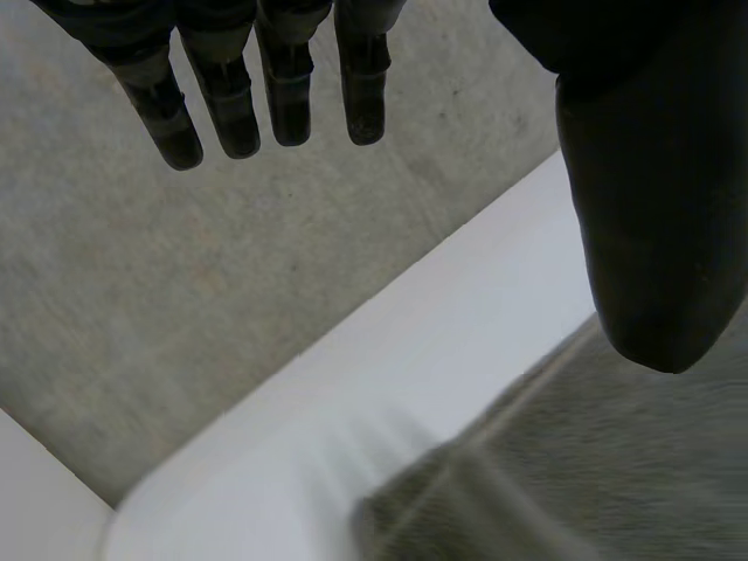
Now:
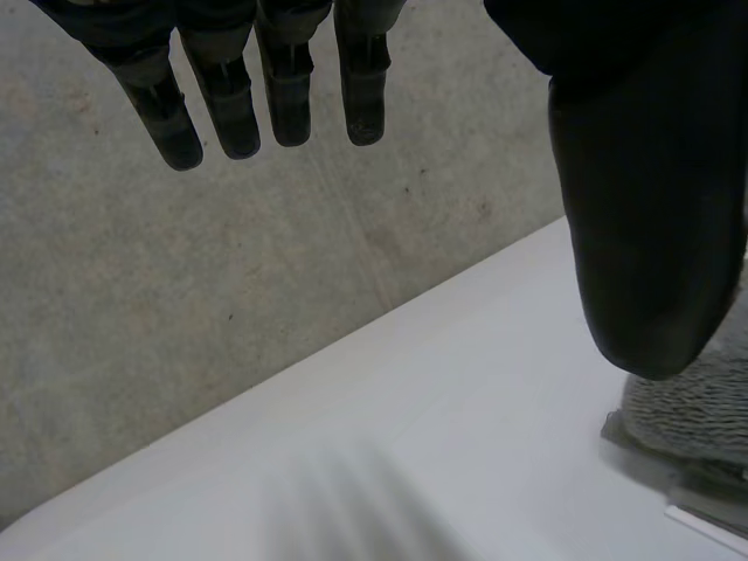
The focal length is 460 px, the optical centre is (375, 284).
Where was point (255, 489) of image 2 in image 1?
[371, 417]
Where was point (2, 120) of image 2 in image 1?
[38, 102]
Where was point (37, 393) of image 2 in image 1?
[127, 369]
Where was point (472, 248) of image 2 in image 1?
[513, 165]
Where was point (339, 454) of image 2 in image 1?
[445, 371]
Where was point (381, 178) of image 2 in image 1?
[416, 105]
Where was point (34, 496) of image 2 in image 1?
[144, 464]
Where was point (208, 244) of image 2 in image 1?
[260, 199]
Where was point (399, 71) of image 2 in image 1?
out of view
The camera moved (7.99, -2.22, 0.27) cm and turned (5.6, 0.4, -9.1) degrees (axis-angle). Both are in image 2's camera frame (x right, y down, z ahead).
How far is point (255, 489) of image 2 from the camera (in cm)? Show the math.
Same point in image 1: (371, 417)
Lens distortion: small
Corrected for the turn = (371, 417) rotated by (-5.6, -0.4, 9.1) degrees = (342, 464)
Disparity in x = 342 - 255 = 87 px
Pixels from centre = 342 - 375 = -33 px
Depth = (focal length * move right - pixels from centre * move ahead) / disparity = (460 * 7.99 - (-33) * 0.27) / 87 = (3675.4 - (-8.91)) / 87 = 3684.31 / 87 = 42.3 cm
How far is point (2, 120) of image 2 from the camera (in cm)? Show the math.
Same point in image 1: (38, 102)
Lens distortion: small
Corrected for the turn = (38, 102) rotated by (-5.6, -0.4, 9.1) degrees = (75, 103)
Disparity in x = 75 - 2 = 73 px
Pixels from centre = 75 - 375 = -300 px
Depth = (focal length * move right - pixels from centre * move ahead) / disparity = (460 * 7.99 - (-300) * 0.27) / 73 = (3675.4 - (-81)) / 73 = 3756.4 / 73 = 51.5 cm
